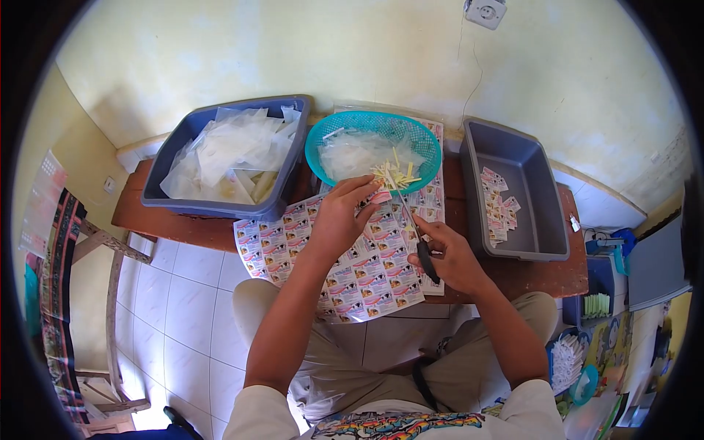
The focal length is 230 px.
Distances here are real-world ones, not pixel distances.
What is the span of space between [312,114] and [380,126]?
20.9cm

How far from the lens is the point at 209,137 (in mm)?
516

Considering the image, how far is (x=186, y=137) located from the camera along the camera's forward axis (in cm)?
56.0

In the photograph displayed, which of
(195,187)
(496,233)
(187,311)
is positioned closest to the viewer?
(195,187)

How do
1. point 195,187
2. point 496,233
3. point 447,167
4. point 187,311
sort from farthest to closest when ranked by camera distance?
point 187,311
point 447,167
point 496,233
point 195,187

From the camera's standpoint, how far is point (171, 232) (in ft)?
1.746

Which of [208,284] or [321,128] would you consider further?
[208,284]

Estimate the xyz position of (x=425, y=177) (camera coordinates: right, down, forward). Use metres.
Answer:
(0.160, -0.119, 0.491)

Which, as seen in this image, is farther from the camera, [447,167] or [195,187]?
[447,167]

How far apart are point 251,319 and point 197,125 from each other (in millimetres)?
653

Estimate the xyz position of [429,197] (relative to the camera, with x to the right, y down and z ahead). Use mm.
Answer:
(193, -81, 560)

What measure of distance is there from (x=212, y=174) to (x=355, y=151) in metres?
0.350

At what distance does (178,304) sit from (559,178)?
1.639 m

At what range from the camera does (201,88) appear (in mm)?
482

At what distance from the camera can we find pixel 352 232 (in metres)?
0.340

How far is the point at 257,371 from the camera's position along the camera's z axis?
10.46 inches

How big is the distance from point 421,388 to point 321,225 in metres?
0.419

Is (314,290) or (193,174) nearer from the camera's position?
(314,290)

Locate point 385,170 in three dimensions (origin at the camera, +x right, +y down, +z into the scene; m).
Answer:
(0.075, -0.143, 0.535)

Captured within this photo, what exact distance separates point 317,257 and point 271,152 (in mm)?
365

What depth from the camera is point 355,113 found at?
571mm

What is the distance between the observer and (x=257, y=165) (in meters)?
0.474

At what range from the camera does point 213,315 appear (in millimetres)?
723
